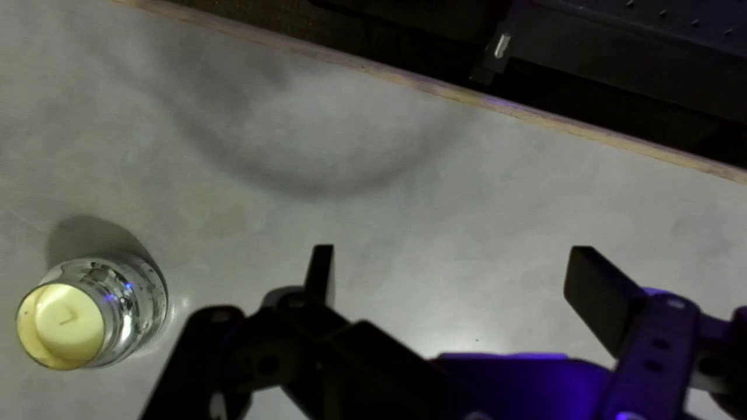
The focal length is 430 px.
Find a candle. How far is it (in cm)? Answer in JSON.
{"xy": [60, 319], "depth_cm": 26.9}
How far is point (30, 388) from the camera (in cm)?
33.5
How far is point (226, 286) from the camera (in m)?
0.324
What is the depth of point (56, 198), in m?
0.321
